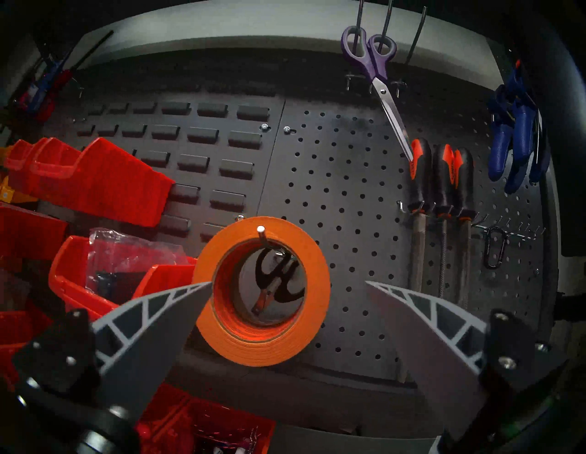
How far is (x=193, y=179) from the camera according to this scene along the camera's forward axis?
33.3cm

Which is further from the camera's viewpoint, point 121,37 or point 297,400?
point 121,37

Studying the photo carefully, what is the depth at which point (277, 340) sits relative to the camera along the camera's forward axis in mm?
163

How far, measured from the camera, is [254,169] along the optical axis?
0.328 m

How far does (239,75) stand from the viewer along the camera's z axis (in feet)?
1.211

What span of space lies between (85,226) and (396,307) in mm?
466

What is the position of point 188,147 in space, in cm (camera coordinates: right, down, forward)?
(-16.3, -12.5, 34.6)

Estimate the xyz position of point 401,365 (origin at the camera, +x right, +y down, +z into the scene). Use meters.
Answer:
(0.133, 0.166, 0.240)

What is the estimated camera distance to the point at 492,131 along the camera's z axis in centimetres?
31.0

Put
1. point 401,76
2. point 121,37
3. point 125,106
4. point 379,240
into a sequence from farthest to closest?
point 121,37 > point 125,106 > point 401,76 > point 379,240

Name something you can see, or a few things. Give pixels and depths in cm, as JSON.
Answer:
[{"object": "black-handled scissors", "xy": [279, 279], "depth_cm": 23.5}, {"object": "orange tape roll", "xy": [263, 342], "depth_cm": 16.5}, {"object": "metal hook", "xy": [260, 229], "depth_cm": 16.2}, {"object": "dark pegboard", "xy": [342, 177], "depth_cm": 31.4}]

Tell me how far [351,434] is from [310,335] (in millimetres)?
200

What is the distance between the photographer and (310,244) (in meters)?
0.173

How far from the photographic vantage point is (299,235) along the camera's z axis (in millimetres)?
174

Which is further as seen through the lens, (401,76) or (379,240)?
(401,76)

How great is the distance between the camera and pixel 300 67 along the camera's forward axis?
0.363 m

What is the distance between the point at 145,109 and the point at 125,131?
0.181 feet

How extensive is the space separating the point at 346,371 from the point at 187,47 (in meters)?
0.838
